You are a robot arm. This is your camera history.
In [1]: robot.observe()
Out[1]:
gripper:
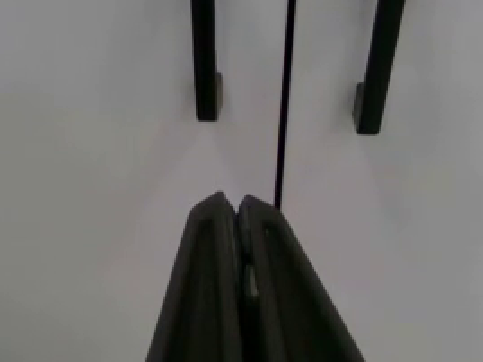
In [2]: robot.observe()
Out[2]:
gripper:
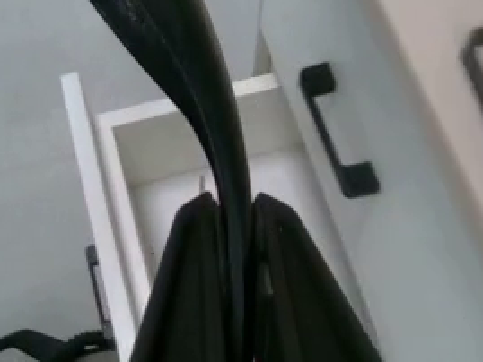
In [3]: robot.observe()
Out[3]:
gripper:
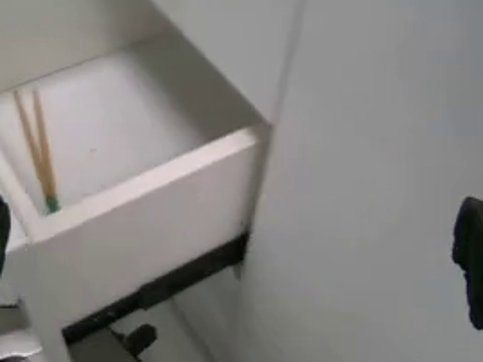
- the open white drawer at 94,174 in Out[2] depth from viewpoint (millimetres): 505
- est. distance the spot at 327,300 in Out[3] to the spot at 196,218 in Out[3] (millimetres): 123
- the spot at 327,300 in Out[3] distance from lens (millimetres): 448
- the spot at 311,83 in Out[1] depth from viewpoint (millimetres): 324
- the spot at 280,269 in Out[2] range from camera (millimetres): 98
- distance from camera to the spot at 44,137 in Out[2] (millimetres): 1117
